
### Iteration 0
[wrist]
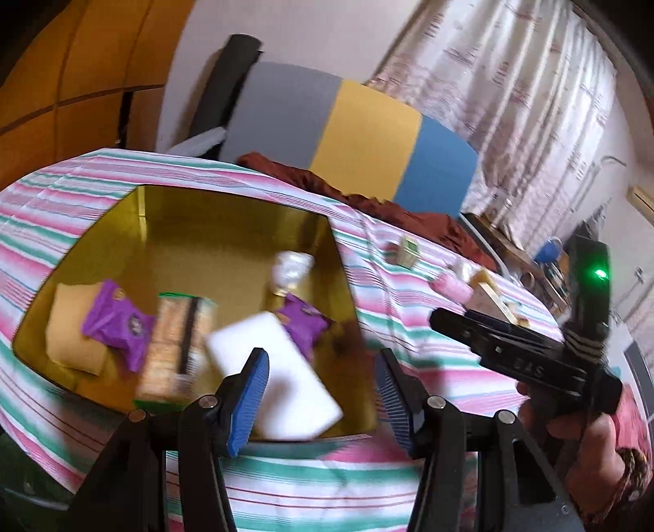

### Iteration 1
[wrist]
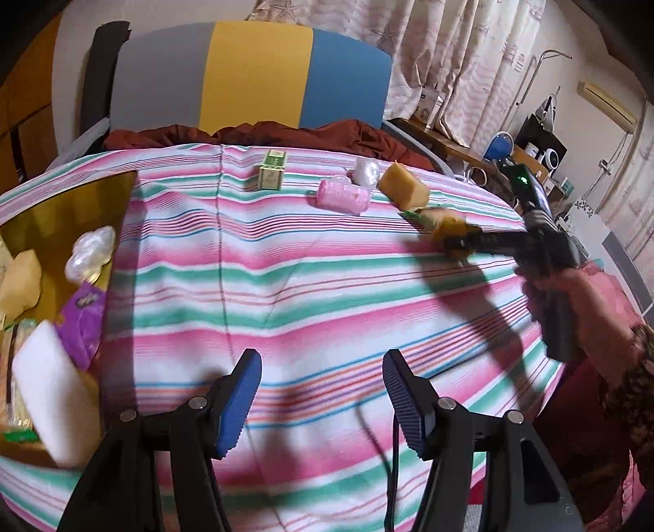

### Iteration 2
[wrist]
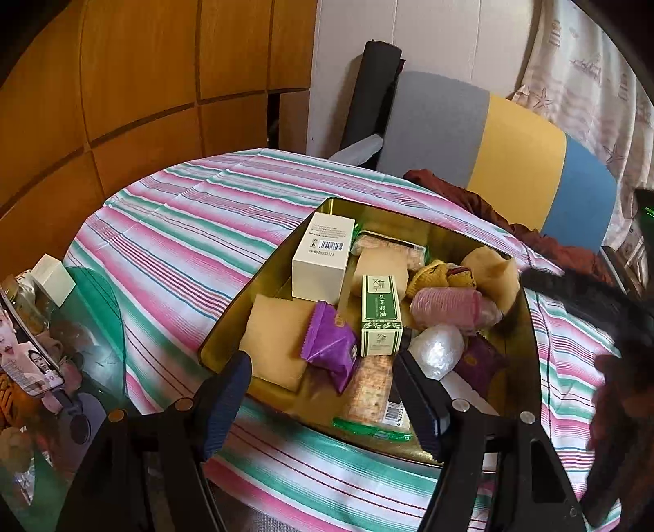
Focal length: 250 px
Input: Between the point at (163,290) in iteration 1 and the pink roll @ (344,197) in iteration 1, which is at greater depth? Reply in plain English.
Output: Of the point at (163,290) in iteration 1 and the pink roll @ (344,197) in iteration 1, the one farther from the camera is the pink roll @ (344,197) in iteration 1.
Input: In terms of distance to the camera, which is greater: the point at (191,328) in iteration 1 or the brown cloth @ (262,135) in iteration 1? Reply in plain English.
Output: Between the point at (191,328) in iteration 1 and the brown cloth @ (262,135) in iteration 1, the one lying at greater depth is the brown cloth @ (262,135) in iteration 1.
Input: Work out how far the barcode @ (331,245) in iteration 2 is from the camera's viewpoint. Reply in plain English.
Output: The distance between the lens and the barcode @ (331,245) in iteration 2 is 24.8 cm.
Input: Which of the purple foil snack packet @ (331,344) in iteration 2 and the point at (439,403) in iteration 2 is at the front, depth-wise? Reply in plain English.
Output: Of the purple foil snack packet @ (331,344) in iteration 2 and the point at (439,403) in iteration 2, the one in front from the camera's view is the point at (439,403) in iteration 2.
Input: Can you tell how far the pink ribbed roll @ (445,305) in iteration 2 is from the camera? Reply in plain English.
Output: The distance between the lens and the pink ribbed roll @ (445,305) in iteration 2 is 21.0 cm.
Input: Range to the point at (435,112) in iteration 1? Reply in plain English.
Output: The image puts the point at (435,112) in iteration 1 at a depth of 99.0 cm.
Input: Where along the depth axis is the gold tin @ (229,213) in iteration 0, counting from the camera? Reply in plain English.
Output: The range from the camera to the gold tin @ (229,213) in iteration 0 is 30.8 cm.
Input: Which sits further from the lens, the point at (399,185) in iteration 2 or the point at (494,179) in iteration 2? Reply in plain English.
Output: Measured from the camera, the farther of the point at (494,179) in iteration 2 and the point at (399,185) in iteration 2 is the point at (494,179) in iteration 2.
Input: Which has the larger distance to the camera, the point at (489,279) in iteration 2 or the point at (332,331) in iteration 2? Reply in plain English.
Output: In terms of distance to the camera, between the point at (489,279) in iteration 2 and the point at (332,331) in iteration 2 the larger belongs to the point at (489,279) in iteration 2.
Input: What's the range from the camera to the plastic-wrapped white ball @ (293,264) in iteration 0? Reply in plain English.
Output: From where the picture was taken, the plastic-wrapped white ball @ (293,264) in iteration 0 is about 24.9 cm away.
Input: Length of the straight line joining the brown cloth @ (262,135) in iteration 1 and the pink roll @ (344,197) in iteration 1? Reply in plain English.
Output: The direct distance between the brown cloth @ (262,135) in iteration 1 and the pink roll @ (344,197) in iteration 1 works out to 25.4 cm.
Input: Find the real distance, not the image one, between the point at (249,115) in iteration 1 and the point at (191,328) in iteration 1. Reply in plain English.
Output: In the real scene, the point at (249,115) in iteration 1 and the point at (191,328) in iteration 1 are separated by 87.5 cm, point to point.
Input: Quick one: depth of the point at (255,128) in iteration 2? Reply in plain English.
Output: The estimated depth of the point at (255,128) in iteration 2 from the camera is 87.3 cm.
